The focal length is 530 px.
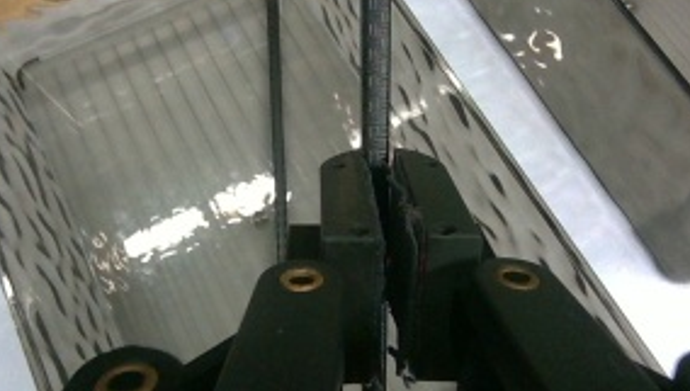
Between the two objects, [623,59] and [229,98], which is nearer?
[623,59]

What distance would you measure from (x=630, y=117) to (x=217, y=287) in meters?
0.183

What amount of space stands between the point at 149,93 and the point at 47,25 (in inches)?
2.24

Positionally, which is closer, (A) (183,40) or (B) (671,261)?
(B) (671,261)

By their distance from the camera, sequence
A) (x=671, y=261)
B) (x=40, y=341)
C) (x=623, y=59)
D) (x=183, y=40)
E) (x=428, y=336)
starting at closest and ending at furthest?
(x=428, y=336) < (x=40, y=341) < (x=623, y=59) < (x=671, y=261) < (x=183, y=40)

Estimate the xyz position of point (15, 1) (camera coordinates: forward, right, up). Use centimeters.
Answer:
(22.3, -14.5, 8.6)

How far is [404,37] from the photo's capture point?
0.633 feet

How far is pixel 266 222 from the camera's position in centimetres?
23.6

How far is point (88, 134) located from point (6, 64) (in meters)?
0.053

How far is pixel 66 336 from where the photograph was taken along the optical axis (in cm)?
17.0

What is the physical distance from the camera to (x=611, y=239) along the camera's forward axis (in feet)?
0.800

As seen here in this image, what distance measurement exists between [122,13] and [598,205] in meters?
0.249

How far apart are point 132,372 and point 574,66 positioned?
0.222 metres

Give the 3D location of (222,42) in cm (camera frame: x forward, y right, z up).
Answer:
(26.2, -6.2, 7.7)

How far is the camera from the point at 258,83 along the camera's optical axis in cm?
25.6

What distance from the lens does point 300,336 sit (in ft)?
0.204

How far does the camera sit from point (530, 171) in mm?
252

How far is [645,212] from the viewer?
0.231m

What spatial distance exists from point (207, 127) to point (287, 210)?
0.056 m

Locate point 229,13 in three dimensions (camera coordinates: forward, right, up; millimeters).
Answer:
(267, -60, 94)

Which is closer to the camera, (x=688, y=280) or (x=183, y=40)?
(x=688, y=280)

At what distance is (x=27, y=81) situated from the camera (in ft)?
0.821

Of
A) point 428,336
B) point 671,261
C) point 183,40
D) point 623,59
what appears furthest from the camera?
point 183,40
